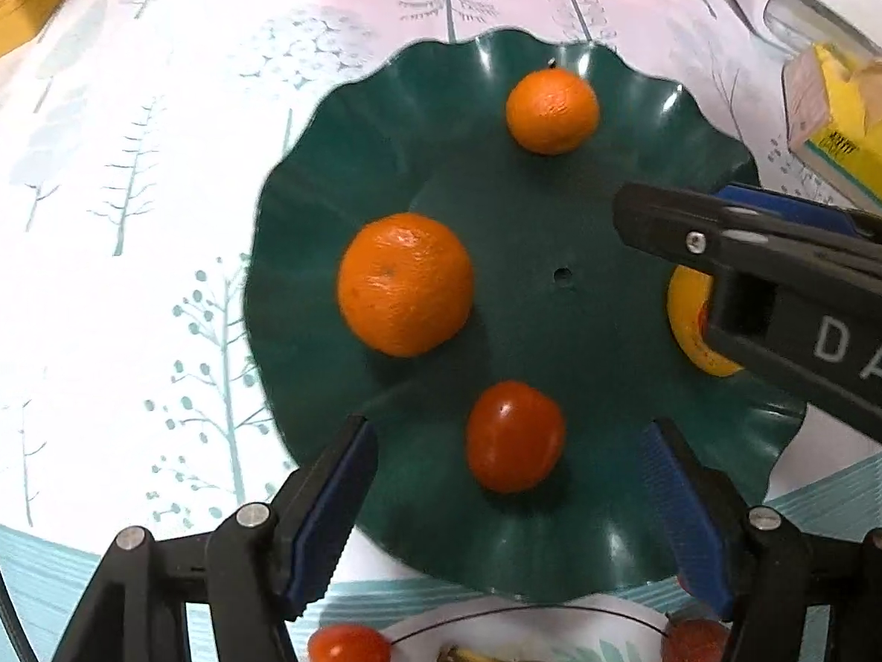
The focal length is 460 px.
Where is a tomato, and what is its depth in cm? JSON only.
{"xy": [516, 437], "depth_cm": 13.8}
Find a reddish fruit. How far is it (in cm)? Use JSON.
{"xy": [693, 649], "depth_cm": 13.6}
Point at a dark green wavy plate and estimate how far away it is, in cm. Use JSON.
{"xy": [431, 496], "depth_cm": 14.2}
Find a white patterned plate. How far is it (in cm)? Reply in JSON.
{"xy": [566, 645], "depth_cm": 14.7}
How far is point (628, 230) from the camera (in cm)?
12.4
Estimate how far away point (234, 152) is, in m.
0.17
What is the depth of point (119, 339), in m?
0.14
